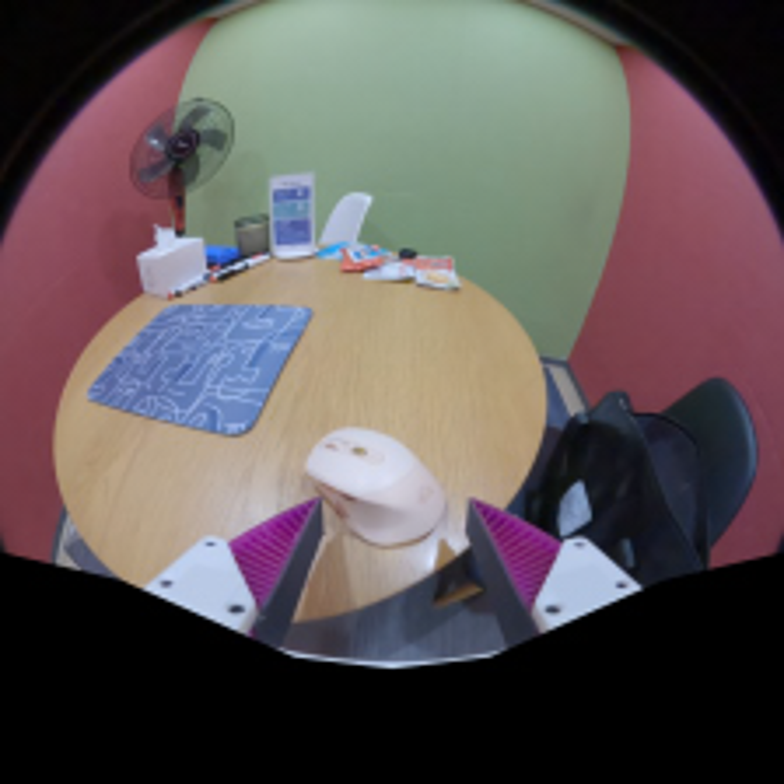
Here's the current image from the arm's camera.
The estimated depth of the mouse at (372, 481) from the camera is 20 centimeters.
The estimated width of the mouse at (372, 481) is 7 centimeters.
